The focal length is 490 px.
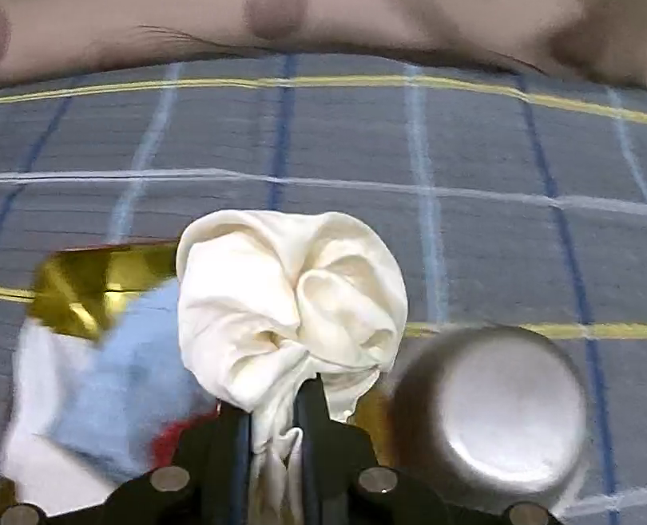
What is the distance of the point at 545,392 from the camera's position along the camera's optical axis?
0.21 metres

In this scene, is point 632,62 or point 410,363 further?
point 632,62

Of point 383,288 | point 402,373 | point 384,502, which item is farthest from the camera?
point 402,373

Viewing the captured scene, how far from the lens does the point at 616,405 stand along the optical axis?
25.0 centimetres

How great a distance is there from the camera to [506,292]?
0.970 feet

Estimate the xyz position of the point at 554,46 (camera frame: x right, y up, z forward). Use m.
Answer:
(0.219, 0.196, 0.387)

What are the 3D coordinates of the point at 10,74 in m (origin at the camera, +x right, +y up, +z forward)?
(-0.318, 0.195, 0.403)

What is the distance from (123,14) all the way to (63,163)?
151 mm

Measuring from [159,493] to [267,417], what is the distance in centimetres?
3.6

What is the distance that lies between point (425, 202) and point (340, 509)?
0.28 meters

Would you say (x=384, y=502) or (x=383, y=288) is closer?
(x=384, y=502)

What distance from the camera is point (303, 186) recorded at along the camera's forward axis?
33.6 centimetres

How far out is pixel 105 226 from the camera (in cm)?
31.1

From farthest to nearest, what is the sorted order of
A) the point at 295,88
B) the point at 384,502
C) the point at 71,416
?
the point at 295,88 → the point at 71,416 → the point at 384,502

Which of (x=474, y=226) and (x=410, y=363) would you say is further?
(x=474, y=226)

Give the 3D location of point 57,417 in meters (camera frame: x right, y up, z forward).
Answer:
(-0.114, -0.069, 0.182)

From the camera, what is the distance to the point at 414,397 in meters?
0.23

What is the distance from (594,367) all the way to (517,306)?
65 millimetres

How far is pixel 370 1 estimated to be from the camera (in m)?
0.37

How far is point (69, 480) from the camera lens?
17.5 cm

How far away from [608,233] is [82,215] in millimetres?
386

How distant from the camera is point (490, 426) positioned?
206 mm

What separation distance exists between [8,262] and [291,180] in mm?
210
